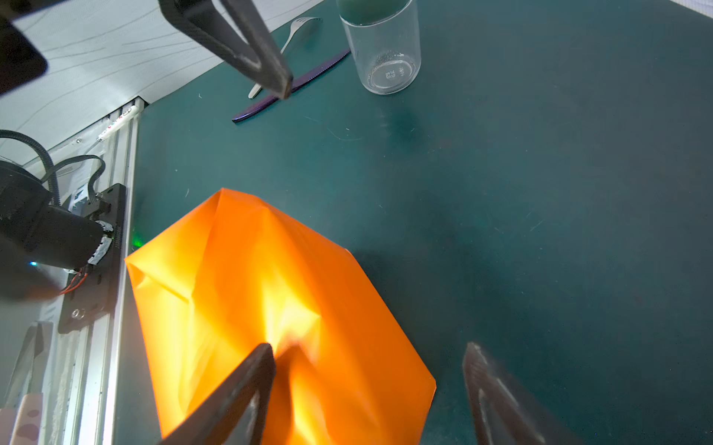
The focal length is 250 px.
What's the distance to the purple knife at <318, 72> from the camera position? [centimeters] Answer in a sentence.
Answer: Along the camera's viewing axis, the purple knife at <318, 72> is 40.1 cm out.
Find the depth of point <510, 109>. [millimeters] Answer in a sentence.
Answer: From the viewpoint of this photo, point <510, 109> is 286 mm away.
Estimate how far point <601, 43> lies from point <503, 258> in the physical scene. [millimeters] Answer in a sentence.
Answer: Measured in 3D, the distance from point <503, 258> to point <601, 43> is 280 mm.
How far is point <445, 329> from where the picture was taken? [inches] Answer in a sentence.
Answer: Relative to the camera, point <445, 329> sits at a depth of 8.4 in.
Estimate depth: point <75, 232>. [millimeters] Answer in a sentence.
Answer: Point <75, 232> is at a depth of 313 mm.
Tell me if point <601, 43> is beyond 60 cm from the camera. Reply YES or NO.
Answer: NO.
